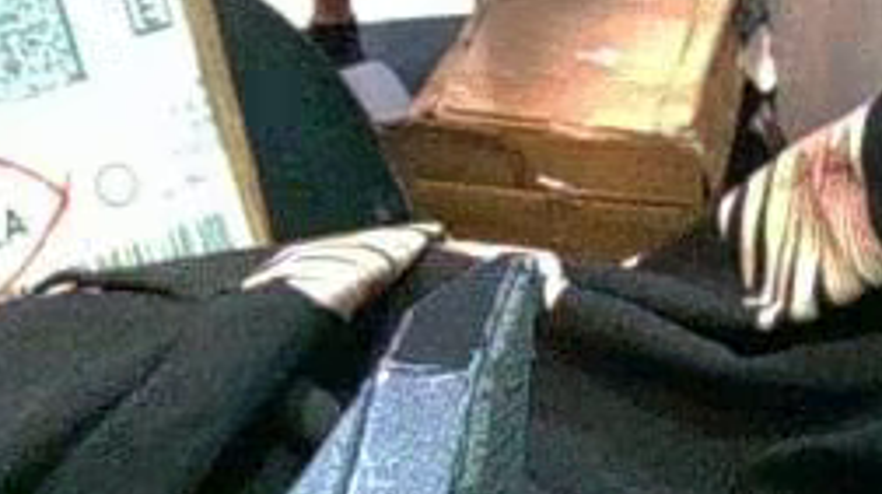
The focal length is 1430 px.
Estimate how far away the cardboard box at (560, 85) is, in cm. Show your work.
True size ≈ 25.3 cm
Edge pixels: (441, 64), (737, 118)
Size in the image = sqrt((737 - 441)^2 + (118 - 64)^2) = 301 px
Depth = focal length * true size / size in the image = 1430 * 25.3 / 301 = 120.2 cm
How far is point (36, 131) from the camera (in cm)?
33.8
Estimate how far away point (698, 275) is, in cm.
29.6
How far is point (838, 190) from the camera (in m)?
0.262
